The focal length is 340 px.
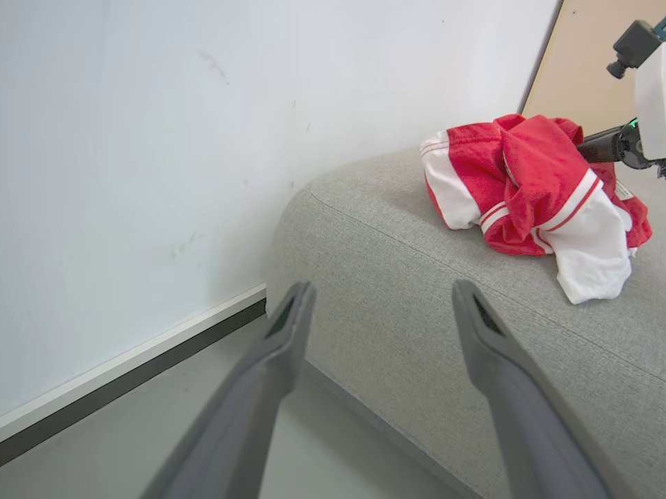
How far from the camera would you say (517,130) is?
33.3 centimetres

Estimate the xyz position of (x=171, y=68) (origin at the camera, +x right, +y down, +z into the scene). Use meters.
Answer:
(-0.173, -0.194, 0.386)

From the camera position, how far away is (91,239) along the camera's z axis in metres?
0.40

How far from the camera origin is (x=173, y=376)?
0.55 metres

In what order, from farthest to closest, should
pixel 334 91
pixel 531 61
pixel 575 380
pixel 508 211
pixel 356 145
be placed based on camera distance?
pixel 531 61
pixel 356 145
pixel 334 91
pixel 508 211
pixel 575 380

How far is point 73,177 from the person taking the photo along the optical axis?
36.4 cm

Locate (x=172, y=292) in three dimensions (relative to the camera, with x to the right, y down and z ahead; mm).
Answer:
(-231, 62, 516)

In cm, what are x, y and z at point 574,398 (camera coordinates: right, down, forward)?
(19.6, 12.1, 24.3)

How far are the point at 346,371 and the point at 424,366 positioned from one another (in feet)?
0.39

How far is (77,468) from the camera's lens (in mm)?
421

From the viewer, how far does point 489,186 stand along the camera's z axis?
0.31 metres

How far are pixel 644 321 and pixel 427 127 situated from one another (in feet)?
2.33

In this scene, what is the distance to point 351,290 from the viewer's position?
1.223 feet

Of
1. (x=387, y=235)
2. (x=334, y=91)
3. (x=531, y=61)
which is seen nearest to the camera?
(x=387, y=235)

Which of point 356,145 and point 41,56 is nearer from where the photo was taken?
point 41,56

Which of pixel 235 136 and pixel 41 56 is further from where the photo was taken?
pixel 235 136

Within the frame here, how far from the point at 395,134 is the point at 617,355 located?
0.63 meters

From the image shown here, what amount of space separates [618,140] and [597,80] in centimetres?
117.4

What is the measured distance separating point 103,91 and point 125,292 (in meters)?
0.24

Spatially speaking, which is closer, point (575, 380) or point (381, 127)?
point (575, 380)

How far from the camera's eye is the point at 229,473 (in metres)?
0.06

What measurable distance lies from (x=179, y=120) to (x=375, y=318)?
1.058ft

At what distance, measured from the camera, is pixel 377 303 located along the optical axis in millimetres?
352
